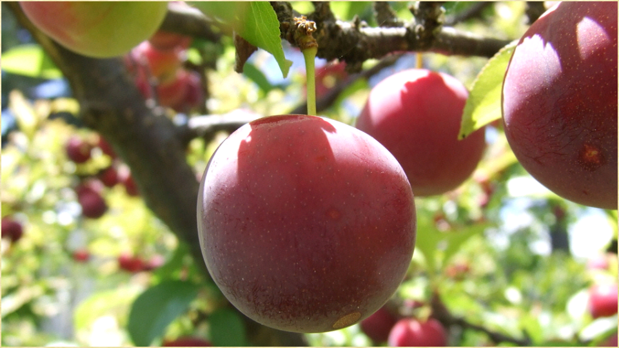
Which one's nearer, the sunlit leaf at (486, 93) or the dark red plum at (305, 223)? The dark red plum.
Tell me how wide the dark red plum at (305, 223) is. 4 cm.
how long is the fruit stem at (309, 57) 2 cm.
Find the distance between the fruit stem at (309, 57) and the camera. 14 cm.
